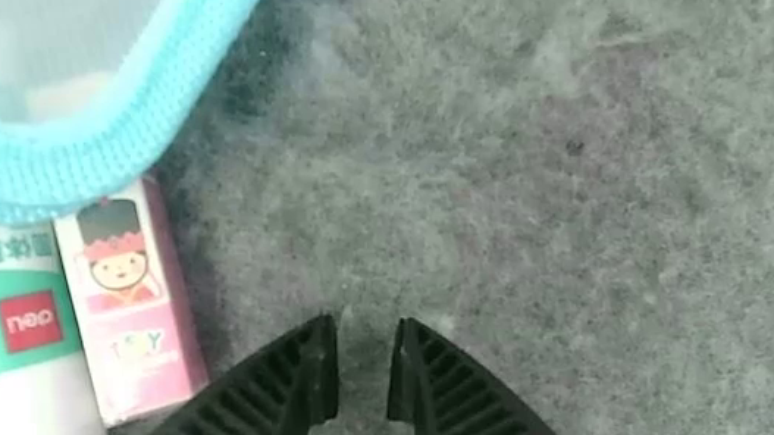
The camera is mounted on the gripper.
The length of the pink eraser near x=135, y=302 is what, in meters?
0.041 m
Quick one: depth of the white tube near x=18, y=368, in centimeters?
12.1 cm
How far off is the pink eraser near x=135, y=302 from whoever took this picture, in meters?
0.127 m
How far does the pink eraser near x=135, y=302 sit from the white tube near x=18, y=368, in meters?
0.023 m
